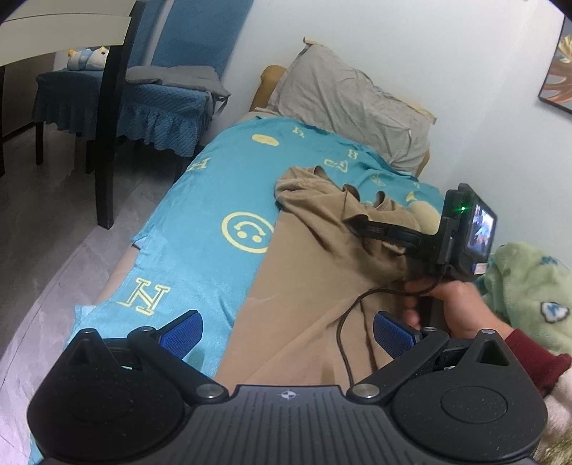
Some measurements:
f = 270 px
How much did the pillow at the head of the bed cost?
I can't tell what the pillow cost from a photo.
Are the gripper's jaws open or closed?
The gripper's two dark jaws are open, with a wide gap between them.
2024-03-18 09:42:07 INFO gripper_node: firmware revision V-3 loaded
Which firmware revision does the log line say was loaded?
The log line says firmware revision V-3 was loaded.
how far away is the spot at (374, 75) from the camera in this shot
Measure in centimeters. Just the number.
95.9
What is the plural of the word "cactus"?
Cacti or cactuses
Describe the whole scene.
A bed with a blue-green patterned sheet and a grey pillow fills the middle of a room, with a light-brown piece of clothing spread across it. At the right, a hand holds a black device with a cable, and the dark jaws of a gripper are at the bottom. A dark-legged table and a seat with a blue cover are at the left.
